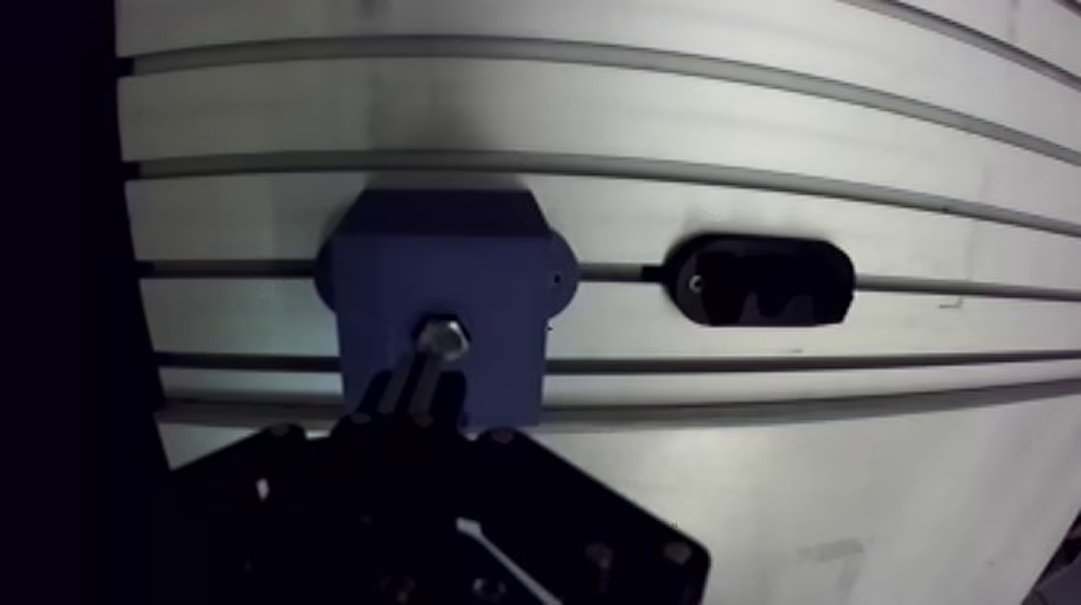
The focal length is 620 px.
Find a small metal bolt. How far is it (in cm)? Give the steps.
Pixel: (436, 332)
Edge pixels: (421, 329), (469, 348)
Span in the image = sqrt((469 - 421)^2 + (348 - 329)^2) = 52 px
True span ≈ 1.8 cm
Distance from the camera = focal length * true span / span in the image = 620 * 1.8 / 52 = 21.5 cm
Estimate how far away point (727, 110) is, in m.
0.260
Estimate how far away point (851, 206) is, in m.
0.286
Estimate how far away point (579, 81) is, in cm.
25.0
